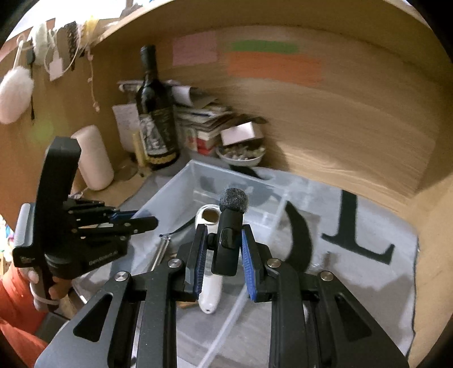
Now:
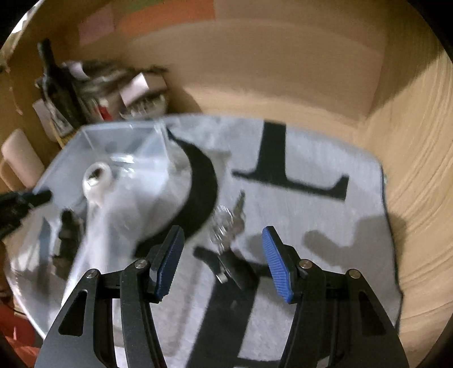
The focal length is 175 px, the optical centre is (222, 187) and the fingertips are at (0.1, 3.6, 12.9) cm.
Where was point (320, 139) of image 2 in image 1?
[379, 212]
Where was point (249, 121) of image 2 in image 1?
[331, 188]
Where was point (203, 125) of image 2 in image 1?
[297, 186]
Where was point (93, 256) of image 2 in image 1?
[202, 294]
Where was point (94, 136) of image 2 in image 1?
[201, 172]
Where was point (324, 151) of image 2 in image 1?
[381, 223]
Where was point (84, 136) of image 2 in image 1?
[191, 169]
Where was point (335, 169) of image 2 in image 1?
[387, 238]
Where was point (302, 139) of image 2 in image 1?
[367, 211]
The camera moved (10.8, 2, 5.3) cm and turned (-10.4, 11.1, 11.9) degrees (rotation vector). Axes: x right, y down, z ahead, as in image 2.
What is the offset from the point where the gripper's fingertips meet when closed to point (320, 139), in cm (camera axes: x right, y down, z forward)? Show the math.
Match in image 1: (379, 212)
Lens distortion: too large to triangulate
Depth ≈ 26.1 cm
Right of the camera ≈ 16.9 cm
Down from the camera ≈ -8.4 cm
From the fingertips = (right, down, depth) − fingertips = (16.9, -8.4, 26.1) − (0.1, 3.6, 12.9) = (16.8, -12.0, 13.2) cm
Between the fingers? no
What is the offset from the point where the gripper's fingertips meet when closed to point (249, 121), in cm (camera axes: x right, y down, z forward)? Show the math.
Match in image 1: (331, 188)
Lens distortion: too large to triangulate
Depth ≈ 30.4 cm
Right of the camera ≈ 4.9 cm
Down from the camera ≈ -12.3 cm
From the fingertips = (right, down, depth) − fingertips = (4.9, -12.3, 30.4) − (0.1, 3.6, 12.9) = (4.8, -15.9, 17.5) cm
Between the fingers? no
